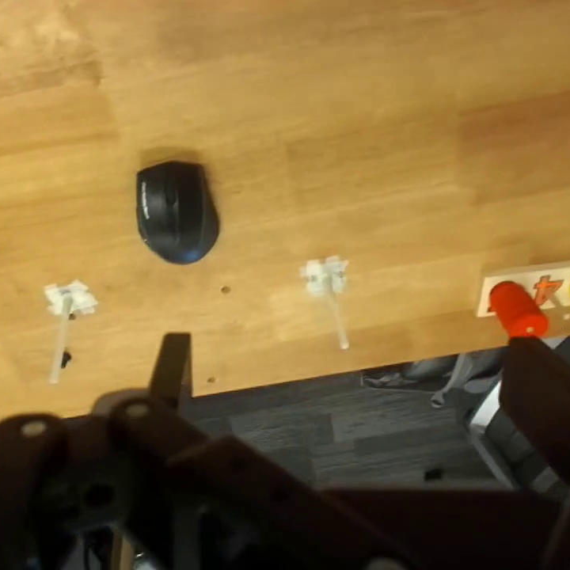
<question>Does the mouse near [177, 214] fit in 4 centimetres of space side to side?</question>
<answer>No</answer>
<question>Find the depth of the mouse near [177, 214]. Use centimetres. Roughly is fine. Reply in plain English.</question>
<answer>The z-distance from the camera to the mouse near [177, 214] is 48 centimetres.</answer>
